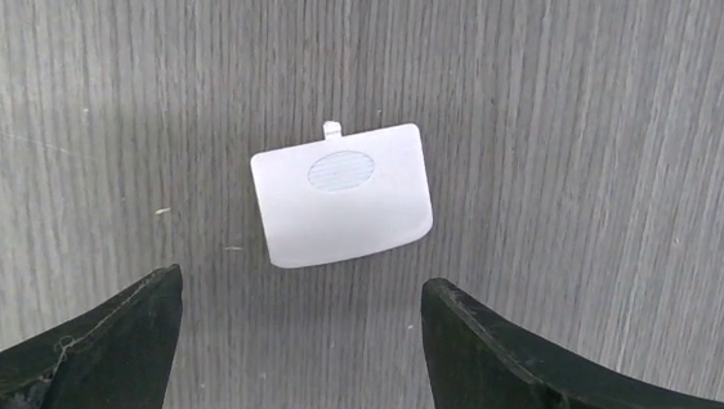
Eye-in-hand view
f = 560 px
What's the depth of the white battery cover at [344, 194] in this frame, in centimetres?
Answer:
Somewhere near 16.1 centimetres.
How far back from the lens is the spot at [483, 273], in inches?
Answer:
The depth is 7.2 inches.
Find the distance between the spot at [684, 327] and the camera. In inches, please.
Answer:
8.3 inches.
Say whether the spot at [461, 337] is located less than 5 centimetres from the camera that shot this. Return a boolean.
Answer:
False
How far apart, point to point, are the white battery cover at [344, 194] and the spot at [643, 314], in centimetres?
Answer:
Straight line: 12.0 centimetres.
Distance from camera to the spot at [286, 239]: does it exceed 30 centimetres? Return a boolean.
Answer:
False
